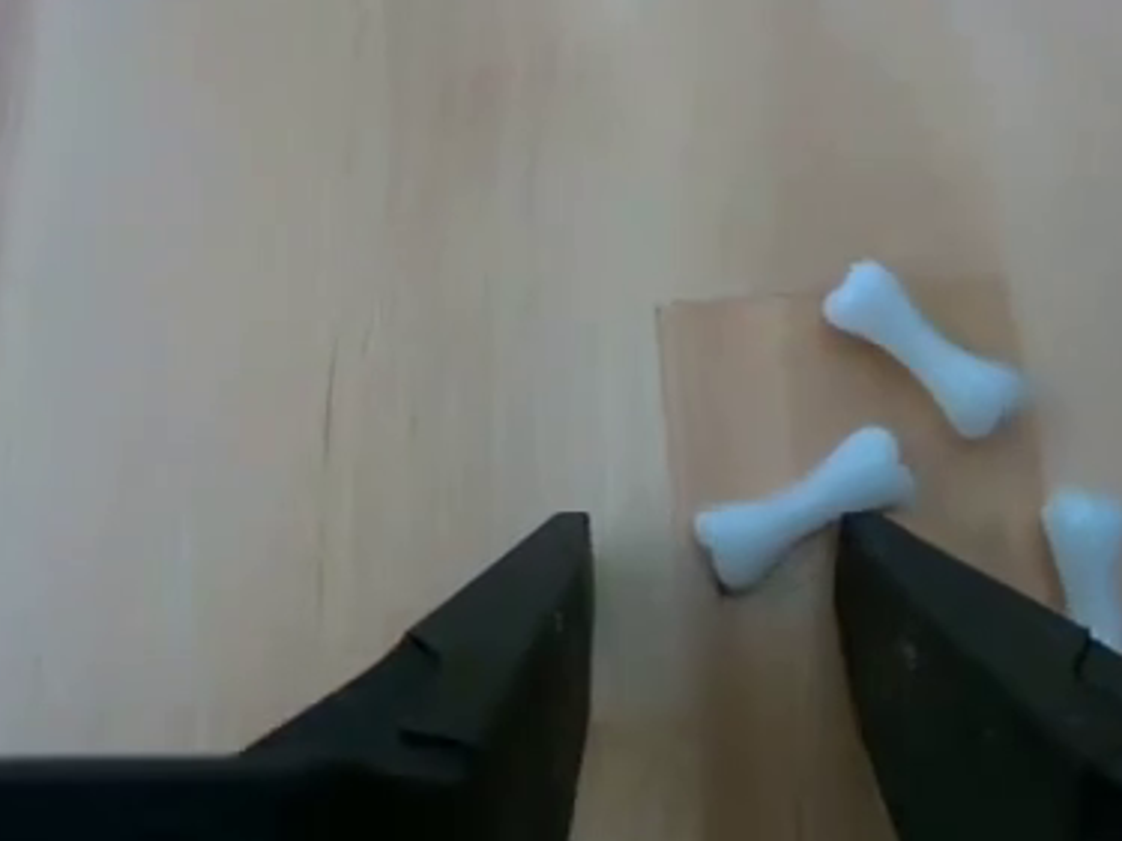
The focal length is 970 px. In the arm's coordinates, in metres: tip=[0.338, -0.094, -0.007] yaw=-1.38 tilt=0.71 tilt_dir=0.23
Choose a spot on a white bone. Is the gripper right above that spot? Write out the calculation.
White bone: at (740, 552)
Spot straight below the gripper: (720, 558)
Gap right in the picture ≈ 0.002 m
Gap up in the picture ≈ 0.001 m
Picture right, in the arm's axes = (cos(yaw), sin(yaw)) = (cos(-1.38), sin(-1.38)) = (0.190, -0.982)
Picture up, in the arm's axes = (-sin(yaw), cos(yaw)) = (0.982, 0.190)
Move = gap right × picture right + gap up × picture up = 0.002 × (0.190, -0.982) + 0.001 × (0.982, 0.190) = (0.001, -0.002) m
New position = tip + move = (0.338, -0.094) + (0.001, -0.002) = (0.339, -0.096) m
Distance to move = √(0.001² + (-0.002)²) = 0.002 m
Lined up (within 0.02 m)? 0.002 < 0.02, so yes
